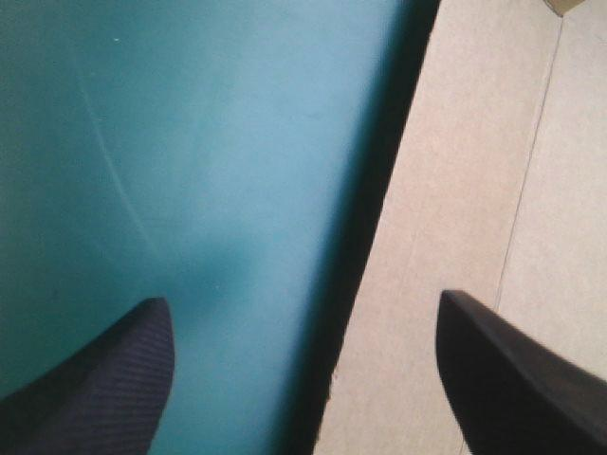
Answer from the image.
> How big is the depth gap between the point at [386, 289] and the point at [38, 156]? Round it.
0.05 m
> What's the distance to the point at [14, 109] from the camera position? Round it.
0.17 m
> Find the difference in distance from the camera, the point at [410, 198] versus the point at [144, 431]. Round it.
0.14 m
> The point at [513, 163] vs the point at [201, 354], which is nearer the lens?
The point at [201, 354]
